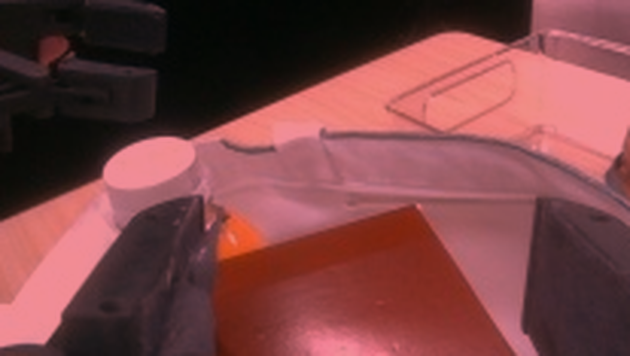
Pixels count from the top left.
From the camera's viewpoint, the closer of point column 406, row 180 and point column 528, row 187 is point column 528, row 187.
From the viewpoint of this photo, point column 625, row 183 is 367 mm away.
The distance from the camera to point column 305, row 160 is 288 mm.
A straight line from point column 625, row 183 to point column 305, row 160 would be 193 mm long.
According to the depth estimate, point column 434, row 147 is 241 mm from the camera.
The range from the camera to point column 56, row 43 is 341 mm.
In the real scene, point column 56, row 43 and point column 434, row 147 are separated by 211 mm, point to point.
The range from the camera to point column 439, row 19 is 1627 mm.
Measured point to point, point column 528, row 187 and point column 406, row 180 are 54 mm apart.
